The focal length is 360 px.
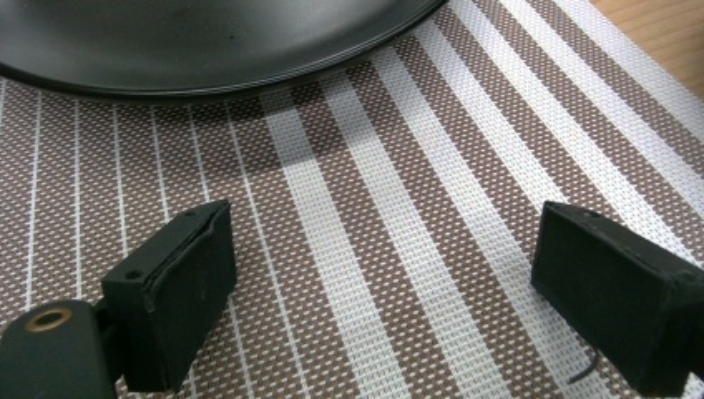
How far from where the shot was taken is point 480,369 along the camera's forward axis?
8.9 cm

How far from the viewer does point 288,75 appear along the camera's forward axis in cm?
9.8

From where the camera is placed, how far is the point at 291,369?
89mm

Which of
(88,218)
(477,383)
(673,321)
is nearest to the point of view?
(673,321)

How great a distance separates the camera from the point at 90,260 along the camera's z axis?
0.335 feet

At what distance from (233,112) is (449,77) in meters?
0.081

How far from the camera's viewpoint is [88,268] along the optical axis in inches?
3.97

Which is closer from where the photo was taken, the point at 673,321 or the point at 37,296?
the point at 673,321

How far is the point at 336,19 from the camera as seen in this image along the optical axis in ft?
0.460

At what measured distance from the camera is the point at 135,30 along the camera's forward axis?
0.450 feet

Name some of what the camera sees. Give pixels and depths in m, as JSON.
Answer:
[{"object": "striped placemat", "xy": [399, 216], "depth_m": 0.109}, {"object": "black plate", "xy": [208, 50], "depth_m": 0.130}]

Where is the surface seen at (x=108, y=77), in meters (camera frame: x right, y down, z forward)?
(-0.075, -0.038, 0.110)

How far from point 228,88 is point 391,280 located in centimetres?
6.8

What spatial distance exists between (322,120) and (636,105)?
114 millimetres

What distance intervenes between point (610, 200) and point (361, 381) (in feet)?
0.304

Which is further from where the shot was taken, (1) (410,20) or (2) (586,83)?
(2) (586,83)

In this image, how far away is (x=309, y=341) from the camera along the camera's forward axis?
92mm

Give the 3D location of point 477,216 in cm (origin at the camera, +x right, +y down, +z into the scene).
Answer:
(3.8, 0.5, 10.8)
